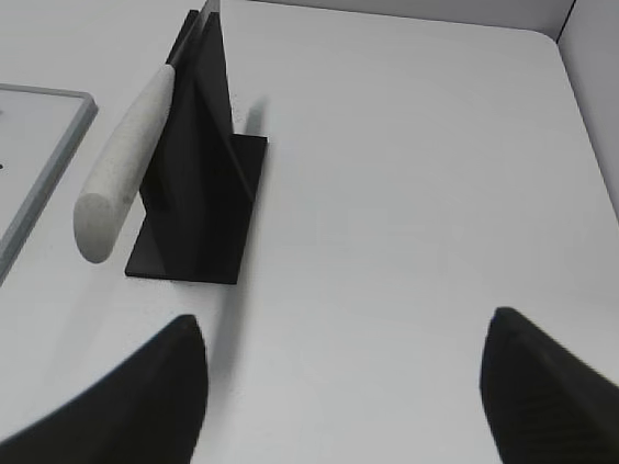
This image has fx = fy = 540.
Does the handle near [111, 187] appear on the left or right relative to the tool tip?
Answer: left
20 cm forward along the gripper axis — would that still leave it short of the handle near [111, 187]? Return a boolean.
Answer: false
